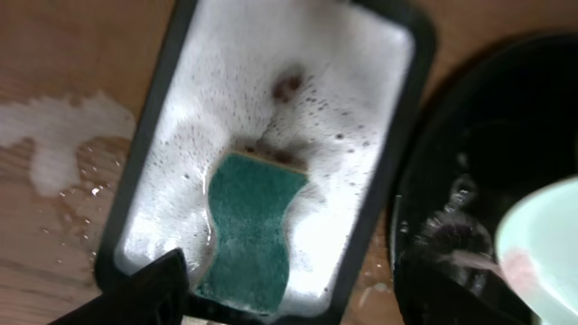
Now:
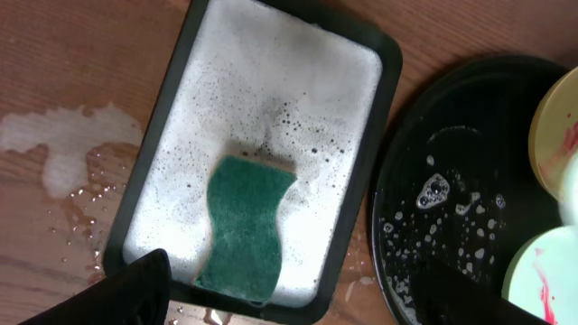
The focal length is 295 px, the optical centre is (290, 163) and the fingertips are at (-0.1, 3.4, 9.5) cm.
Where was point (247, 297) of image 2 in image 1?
[252, 309]
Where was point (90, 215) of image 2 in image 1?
[83, 214]
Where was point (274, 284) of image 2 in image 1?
[281, 295]
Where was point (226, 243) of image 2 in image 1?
[229, 250]
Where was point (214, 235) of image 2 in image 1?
[217, 239]
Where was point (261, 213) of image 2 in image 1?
[268, 219]
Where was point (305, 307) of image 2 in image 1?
[317, 318]
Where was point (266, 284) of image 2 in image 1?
[273, 295]
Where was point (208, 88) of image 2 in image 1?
[209, 63]
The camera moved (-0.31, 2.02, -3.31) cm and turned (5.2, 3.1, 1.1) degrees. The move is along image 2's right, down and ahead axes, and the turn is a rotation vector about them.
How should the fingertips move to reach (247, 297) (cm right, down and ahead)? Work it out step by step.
Match in image 1: (252, 309)
Lens distortion: small
Without the rotation = (252, 309) rotated by (-5.2, -3.1, -1.1) degrees = (236, 346)
Parallax in y = 346 - 297 = 49 px
Pixels from centre = 346 - 163 = 183 px
Depth = (focal length * move down - pixels from centre * move ahead) / parallax = (295 * 2.02 - 183 * (-3.31)) / 49 = (595.9 - (-605.73)) / 49 = 1201.63 / 49 = 24.5 cm
Right of the camera: about -3.6 cm
Down from the camera: about 11.3 cm
From the fingertips = (right, down, depth) - fingertips = (-3.6, 11.3, 24.5) - (-0.1, 3.4, 9.5) = (-3.5, 7.9, 15.0) cm
Would closing now pinch that exact spot? no
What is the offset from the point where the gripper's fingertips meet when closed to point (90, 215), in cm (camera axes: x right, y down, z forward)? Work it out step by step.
Match in image 1: (83, 214)
Lens distortion: small
Without the rotation = (83, 214) rotated by (-5.2, -3.1, -1.1) degrees = (55, 249)
Parallax in x = 55 - 90 = -35 px
Pixels from centre = 55 - 290 = -235 px
Depth = (focal length * move right - pixels from centre * move ahead) / parallax = (295 * (-0.31) - (-235) * (-3.31)) / (-35) = (-91.45 - 777.85) / (-35) = -869.3 / (-35) = 24.8 cm
Right of the camera: about -17.0 cm
Down from the camera: about 4.5 cm
From the fingertips = (right, down, depth) - fingertips = (-17.0, 4.5, 24.8) - (-0.1, 3.4, 9.5) = (-16.9, 1.1, 15.3) cm
Would closing now pinch that exact spot? no
